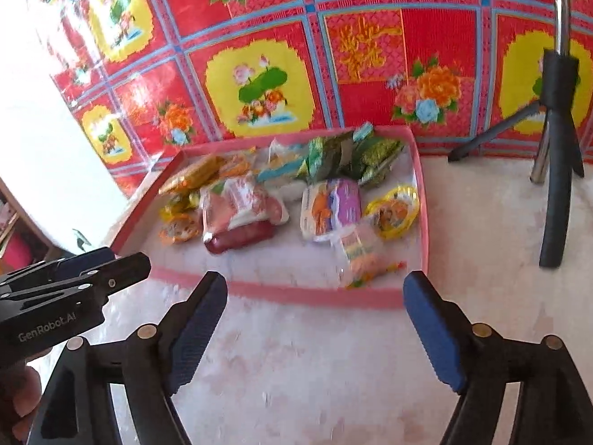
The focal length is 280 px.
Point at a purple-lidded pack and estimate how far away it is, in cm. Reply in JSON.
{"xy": [332, 204], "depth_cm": 21.7}
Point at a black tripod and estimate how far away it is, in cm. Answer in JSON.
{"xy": [552, 248], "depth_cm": 14.4}
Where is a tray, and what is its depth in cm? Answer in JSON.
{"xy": [284, 269], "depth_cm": 20.3}
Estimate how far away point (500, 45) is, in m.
0.171
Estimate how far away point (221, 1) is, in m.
0.193
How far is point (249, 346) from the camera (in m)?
0.162
